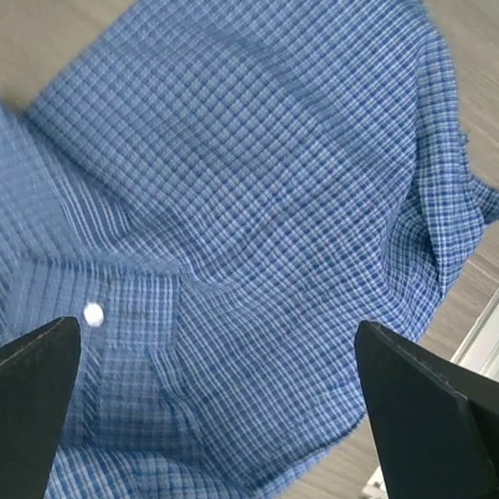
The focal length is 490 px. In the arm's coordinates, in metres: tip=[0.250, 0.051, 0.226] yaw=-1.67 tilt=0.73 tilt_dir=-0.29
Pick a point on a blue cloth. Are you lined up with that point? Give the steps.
Blue cloth: at (240, 175)
Where the gripper would land if lowered vertically: (172, 246)
Offset right in the image: about 0.049 m
Offset up in the image: about 0.051 m
Image right, in the arm's axes = (cos(yaw), sin(yaw)) = (cos(-1.67), sin(-1.67)) = (-0.099, -0.995)
Image up, in the arm's axes = (-sin(yaw), cos(yaw)) = (0.995, -0.099)
Move = offset right * image right + offset up * image up = 0.049 * (-0.099, -0.995) + 0.051 * (0.995, -0.099) = (0.046, -0.054) m
New position = tip + move = (0.250, 0.051) + (0.046, -0.054) = (0.296, -0.003) m
Length of the move = sqrt(0.046^2 + (-0.054)^2) = 0.071 m
Lined up (within 0.02 m)? 0.071 >= 0.02, so no
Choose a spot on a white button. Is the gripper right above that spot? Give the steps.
White button: at (93, 312)
Where the gripper would land if lowered vertically: (172, 246)
Offset right in the image: about -0.058 m
Offset up in the image: about -0.047 m
Image right, in the arm's axes = (cos(yaw), sin(yaw)) = (cos(-1.67), sin(-1.67)) = (-0.099, -0.995)
Image up, in the arm's axes = (-sin(yaw), cos(yaw)) = (0.995, -0.099)
Move = offset right * image right + offset up * image up = -0.058 * (-0.099, -0.995) + (-0.047) * (0.995, -0.099) = (-0.041, 0.062) m
New position = tip + move = (0.250, 0.051) + (-0.041, 0.062) = (0.209, 0.113) m
Length of the move = sqrt((-0.041)^2 + 0.062^2) = 0.074 m
Lined up (within 0.02 m)? 0.074 >= 0.02, so no
